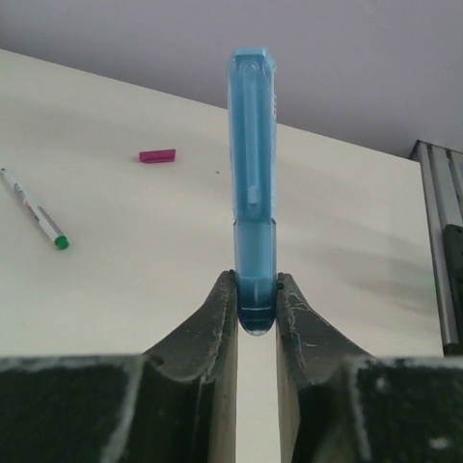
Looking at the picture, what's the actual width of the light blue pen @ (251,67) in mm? roughly 11 mm
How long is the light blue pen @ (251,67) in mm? It comes to about 81 mm.
